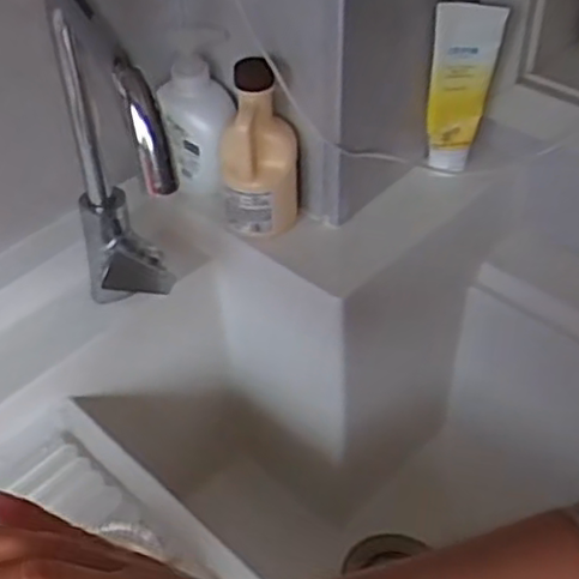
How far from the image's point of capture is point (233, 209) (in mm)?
755

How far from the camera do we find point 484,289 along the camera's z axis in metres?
0.880

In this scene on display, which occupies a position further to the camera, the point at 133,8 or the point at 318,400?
the point at 318,400

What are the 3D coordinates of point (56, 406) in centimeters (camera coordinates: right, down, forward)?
(-21.1, 10.6, 73.1)

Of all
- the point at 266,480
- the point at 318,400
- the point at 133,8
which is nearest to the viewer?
the point at 133,8

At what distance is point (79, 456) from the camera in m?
0.682

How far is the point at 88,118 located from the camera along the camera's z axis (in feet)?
2.170

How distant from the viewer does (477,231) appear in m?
0.849

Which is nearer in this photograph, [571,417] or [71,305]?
[71,305]

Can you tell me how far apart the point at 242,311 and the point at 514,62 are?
0.354 m

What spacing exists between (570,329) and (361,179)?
0.260 metres

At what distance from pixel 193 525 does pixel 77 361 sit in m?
0.211

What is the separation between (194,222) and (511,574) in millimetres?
528

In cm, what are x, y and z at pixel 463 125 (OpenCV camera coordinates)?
(16.9, -16.2, 81.2)

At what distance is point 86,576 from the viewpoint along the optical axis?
0.283 metres

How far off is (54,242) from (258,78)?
0.845 feet

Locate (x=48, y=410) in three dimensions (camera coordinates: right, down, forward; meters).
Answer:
(-0.217, 0.109, 0.725)

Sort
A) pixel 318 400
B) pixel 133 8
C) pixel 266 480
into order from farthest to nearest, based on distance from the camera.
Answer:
pixel 266 480 > pixel 318 400 > pixel 133 8

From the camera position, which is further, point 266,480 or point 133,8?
point 266,480

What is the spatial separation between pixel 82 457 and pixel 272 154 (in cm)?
30.9

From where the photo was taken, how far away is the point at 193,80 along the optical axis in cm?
75.1

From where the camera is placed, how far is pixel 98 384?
768mm

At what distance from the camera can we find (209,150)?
0.775 meters
